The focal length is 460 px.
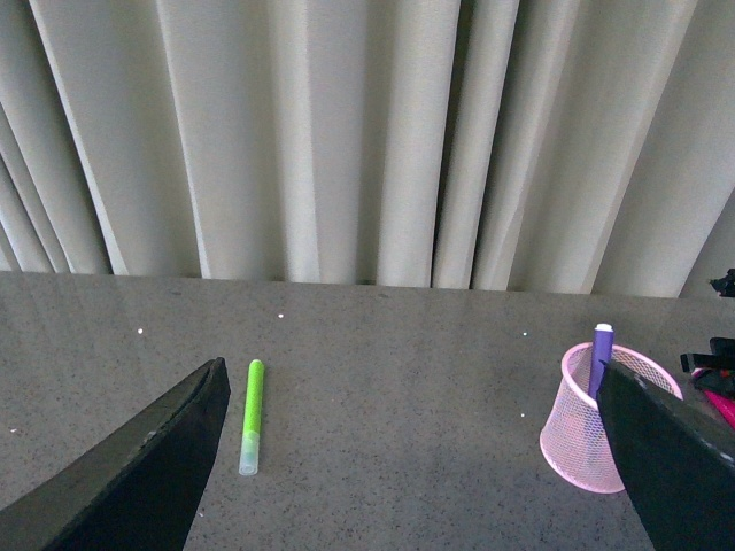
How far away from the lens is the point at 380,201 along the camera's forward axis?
24.59 inches

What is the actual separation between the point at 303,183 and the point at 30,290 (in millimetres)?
398

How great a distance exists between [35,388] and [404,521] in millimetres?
392

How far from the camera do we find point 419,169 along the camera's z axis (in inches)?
22.26

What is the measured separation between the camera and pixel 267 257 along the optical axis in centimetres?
67.7

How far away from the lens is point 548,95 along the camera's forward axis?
0.513 m

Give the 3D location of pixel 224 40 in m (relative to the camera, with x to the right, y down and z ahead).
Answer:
(-0.159, -0.269, 0.506)

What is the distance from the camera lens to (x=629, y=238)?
2.154 feet

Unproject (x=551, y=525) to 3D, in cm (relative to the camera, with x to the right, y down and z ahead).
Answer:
(14.8, 19.5, 36.5)

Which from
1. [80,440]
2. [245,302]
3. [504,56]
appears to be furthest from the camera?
[245,302]

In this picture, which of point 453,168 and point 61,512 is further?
point 453,168

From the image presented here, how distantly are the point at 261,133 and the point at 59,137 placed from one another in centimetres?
24.4

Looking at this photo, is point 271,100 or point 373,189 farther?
point 373,189

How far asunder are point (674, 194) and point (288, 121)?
1.683 feet

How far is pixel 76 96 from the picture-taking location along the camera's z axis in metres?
0.511

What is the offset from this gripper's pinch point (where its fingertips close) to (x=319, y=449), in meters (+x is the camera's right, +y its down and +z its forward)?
(-0.052, 0.131, 0.313)

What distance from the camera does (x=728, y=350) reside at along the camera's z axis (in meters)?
0.470

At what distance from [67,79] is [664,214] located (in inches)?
29.89

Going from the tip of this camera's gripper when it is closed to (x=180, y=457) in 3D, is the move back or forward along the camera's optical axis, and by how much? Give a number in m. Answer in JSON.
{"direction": "back", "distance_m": 0.022}

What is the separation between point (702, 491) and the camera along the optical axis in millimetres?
72

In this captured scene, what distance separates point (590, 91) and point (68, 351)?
680mm

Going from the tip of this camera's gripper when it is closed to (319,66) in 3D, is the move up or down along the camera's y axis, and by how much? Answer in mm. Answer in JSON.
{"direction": "up", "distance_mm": 259}

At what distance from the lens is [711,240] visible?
642 mm

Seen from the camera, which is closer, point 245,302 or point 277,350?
point 277,350

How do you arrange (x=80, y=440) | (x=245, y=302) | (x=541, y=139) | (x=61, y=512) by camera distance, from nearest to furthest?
1. (x=61, y=512)
2. (x=80, y=440)
3. (x=541, y=139)
4. (x=245, y=302)

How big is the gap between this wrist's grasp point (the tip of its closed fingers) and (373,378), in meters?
0.406

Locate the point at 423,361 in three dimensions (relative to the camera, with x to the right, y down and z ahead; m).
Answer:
(0.064, 0.091, 0.528)
